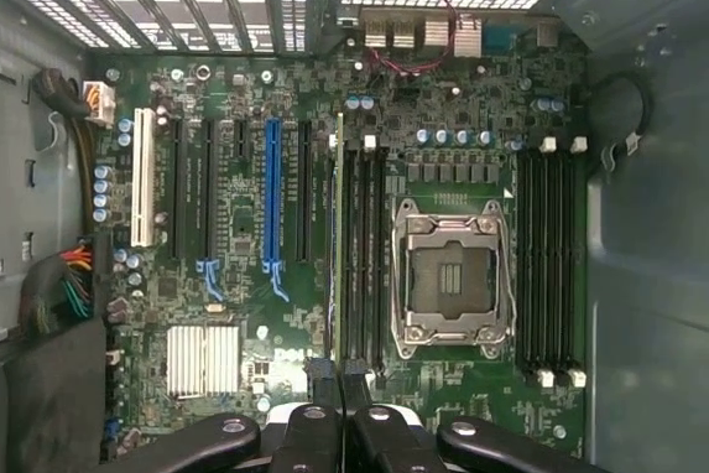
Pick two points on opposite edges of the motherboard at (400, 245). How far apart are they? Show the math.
True size ~ 30.6 cm
Edge pixels: (115, 245), (584, 245)
Size in pixels = 584 - 115 = 469 px
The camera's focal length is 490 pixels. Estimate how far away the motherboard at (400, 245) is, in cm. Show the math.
Depth = focal length * true size / size in pixels = 490 * 30.6 / 469 = 32.0 cm
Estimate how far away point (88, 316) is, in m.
0.29
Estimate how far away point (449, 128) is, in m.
0.32
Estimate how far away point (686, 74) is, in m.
0.24
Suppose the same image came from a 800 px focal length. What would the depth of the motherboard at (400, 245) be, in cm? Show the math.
Depth = focal length * true size / size in pixels = 800 * 30.6 / 469 = 52.2 cm
